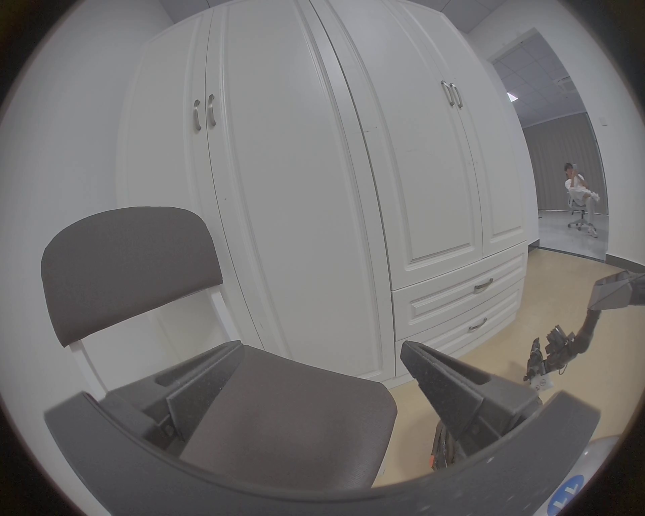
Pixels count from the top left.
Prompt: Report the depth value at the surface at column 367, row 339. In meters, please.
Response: I'd say 0.495 meters.

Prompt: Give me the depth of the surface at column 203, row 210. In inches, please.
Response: The surface at column 203, row 210 sits about 15.3 inches away.

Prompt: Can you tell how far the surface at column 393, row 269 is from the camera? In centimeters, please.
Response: It's roughly 46.0 centimeters from the lens.

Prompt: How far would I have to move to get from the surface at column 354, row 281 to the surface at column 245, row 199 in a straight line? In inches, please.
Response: I'd say 13.7 inches.

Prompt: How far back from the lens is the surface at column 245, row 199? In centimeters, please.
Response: Somewhere near 39.4 centimeters.

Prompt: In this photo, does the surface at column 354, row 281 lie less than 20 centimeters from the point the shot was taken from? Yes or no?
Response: no

